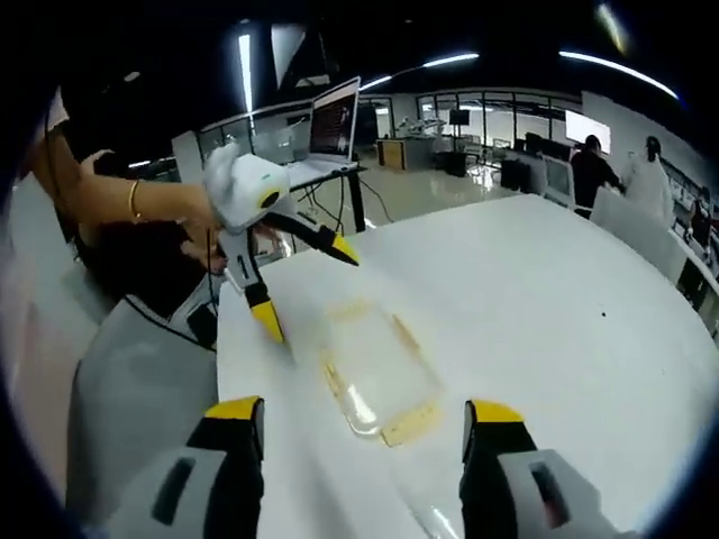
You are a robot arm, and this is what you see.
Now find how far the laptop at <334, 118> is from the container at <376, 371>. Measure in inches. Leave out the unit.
24.9

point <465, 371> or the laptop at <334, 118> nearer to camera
point <465, 371>

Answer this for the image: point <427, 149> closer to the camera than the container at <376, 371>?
nope

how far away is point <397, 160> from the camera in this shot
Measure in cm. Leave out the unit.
442.0

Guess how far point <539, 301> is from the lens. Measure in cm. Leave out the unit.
31.1

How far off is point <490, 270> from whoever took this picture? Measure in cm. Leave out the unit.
39.1

